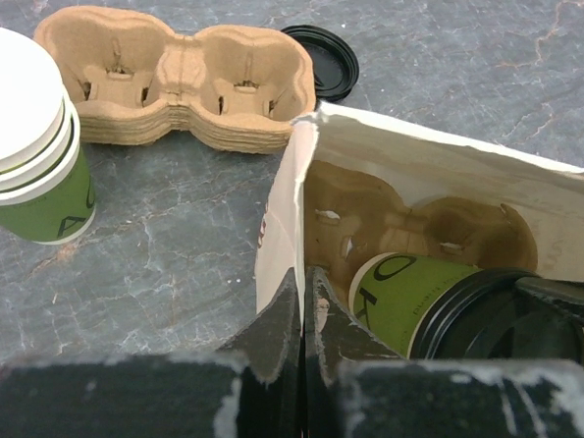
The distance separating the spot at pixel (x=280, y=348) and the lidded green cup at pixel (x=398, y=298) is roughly 14.7 cm.
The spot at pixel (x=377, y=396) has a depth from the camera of 3.2 cm.
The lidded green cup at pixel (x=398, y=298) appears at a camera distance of 21.6 cm.
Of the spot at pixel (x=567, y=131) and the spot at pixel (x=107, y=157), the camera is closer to the spot at pixel (x=107, y=157).
